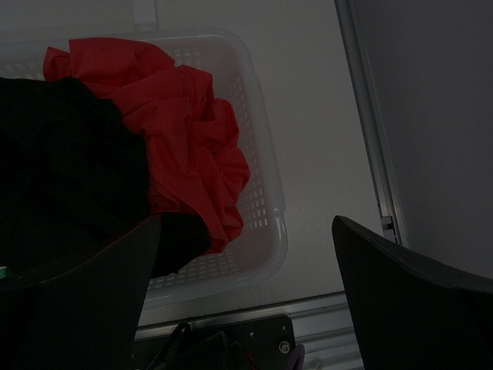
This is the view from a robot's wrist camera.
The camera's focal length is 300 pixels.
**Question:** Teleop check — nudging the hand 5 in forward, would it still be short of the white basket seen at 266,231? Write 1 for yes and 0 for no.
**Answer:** 0

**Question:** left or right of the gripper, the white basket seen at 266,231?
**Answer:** right

